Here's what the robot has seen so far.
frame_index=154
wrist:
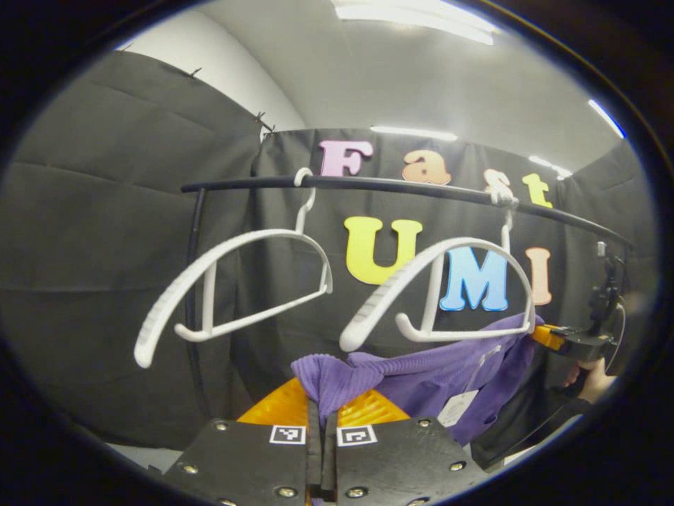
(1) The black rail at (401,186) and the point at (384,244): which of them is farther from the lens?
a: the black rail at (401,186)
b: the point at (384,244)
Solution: b
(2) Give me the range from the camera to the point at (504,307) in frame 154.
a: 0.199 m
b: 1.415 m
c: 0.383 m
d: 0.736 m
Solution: d
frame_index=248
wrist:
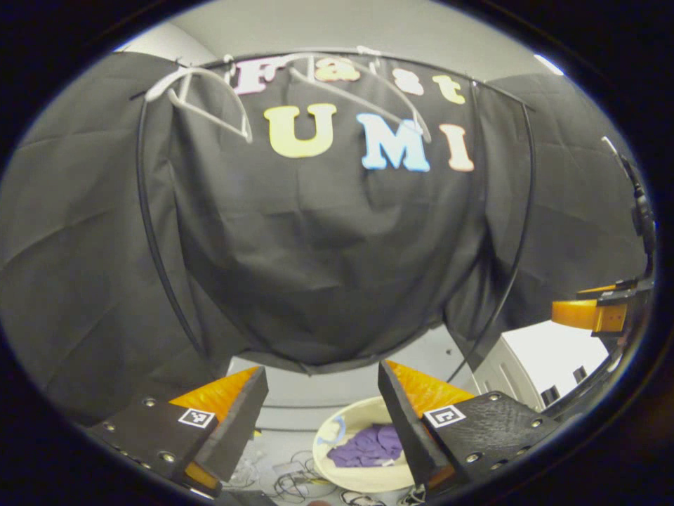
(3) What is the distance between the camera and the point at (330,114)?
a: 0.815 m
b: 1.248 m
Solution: a
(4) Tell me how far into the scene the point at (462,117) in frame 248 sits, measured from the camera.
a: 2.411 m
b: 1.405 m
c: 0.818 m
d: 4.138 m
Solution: c
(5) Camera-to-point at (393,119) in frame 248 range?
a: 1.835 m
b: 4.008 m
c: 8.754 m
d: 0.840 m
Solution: d
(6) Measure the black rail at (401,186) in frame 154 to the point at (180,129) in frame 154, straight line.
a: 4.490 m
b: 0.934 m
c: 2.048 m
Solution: b
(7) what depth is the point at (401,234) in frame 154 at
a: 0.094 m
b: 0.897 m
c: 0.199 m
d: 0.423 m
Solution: b
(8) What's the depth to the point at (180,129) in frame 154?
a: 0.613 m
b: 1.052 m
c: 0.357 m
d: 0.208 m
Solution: a
